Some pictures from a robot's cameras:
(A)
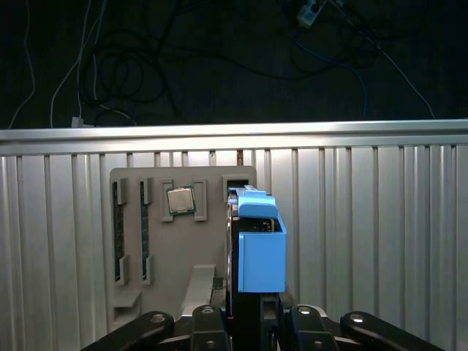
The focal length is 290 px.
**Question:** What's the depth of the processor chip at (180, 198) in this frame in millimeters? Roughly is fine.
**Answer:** 399

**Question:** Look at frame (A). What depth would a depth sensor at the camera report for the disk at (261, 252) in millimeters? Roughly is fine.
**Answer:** 113

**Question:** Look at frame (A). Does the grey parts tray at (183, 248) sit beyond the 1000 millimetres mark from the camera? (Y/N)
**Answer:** N

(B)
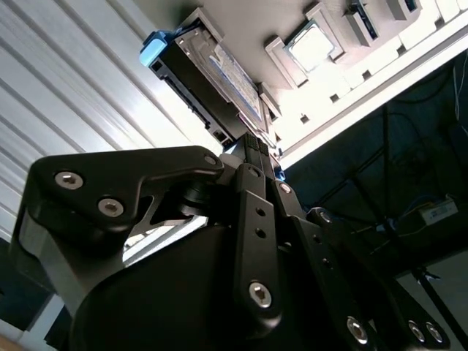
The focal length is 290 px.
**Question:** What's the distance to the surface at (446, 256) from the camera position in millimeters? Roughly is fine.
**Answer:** 1553

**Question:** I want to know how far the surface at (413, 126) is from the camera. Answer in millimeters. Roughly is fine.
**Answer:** 1184

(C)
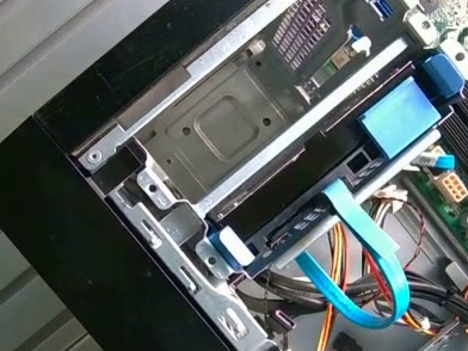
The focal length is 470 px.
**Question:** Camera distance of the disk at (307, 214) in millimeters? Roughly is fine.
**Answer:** 190

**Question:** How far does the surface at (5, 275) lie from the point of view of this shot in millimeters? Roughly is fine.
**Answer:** 324

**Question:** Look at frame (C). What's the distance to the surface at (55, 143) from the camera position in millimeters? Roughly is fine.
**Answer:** 162

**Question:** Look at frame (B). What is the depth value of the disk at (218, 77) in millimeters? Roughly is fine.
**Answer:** 184

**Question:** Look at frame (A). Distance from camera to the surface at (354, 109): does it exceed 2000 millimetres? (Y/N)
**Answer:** N

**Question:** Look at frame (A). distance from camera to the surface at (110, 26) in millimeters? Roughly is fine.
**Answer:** 1219

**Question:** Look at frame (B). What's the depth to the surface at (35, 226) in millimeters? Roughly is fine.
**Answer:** 72

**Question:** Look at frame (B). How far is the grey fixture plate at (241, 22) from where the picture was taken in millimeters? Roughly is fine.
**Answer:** 282

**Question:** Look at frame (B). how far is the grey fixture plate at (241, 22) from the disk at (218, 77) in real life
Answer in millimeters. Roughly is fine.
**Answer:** 132

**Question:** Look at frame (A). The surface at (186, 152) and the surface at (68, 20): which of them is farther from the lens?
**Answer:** surface at (68, 20)

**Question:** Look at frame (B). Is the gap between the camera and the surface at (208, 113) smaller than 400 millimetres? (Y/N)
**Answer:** Y

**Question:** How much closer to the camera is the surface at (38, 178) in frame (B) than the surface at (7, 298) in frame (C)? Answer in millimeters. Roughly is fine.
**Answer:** 254

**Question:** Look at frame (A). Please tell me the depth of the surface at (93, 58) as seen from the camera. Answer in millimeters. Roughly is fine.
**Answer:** 1224

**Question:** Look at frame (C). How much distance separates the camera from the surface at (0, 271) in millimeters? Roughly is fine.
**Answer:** 324

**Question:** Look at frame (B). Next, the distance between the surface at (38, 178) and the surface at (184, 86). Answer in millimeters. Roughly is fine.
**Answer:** 113

